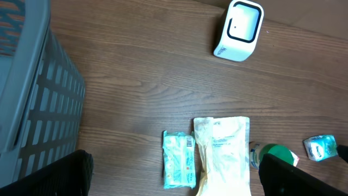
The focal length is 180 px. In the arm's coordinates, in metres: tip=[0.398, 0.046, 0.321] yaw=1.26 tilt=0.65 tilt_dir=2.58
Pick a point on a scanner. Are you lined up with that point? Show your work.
Scanner: at (239, 29)
Where the gripper would land, going straight down: (147, 135)
Offset right in the image ≈ 0.202 m
Offset up in the image ≈ 0.248 m
Image right, in the arm's axes = (cos(yaw), sin(yaw)) = (cos(1.26), sin(1.26)) = (0.306, 0.952)
Image up, in the arm's axes = (-sin(yaw), cos(yaw)) = (-0.952, 0.306)
Move = offset right * image right + offset up * image up = 0.202 * (0.306, 0.952) + 0.248 * (-0.952, 0.306) = (-0.174, 0.268) m
Target = tip + move = (0.398, 0.046) + (-0.174, 0.268) = (0.224, 0.314) m
Distance to move = sqrt((-0.174)^2 + 0.268^2) = 0.320 m
Lined up (within 0.02 m)? 0.320 >= 0.02, so no
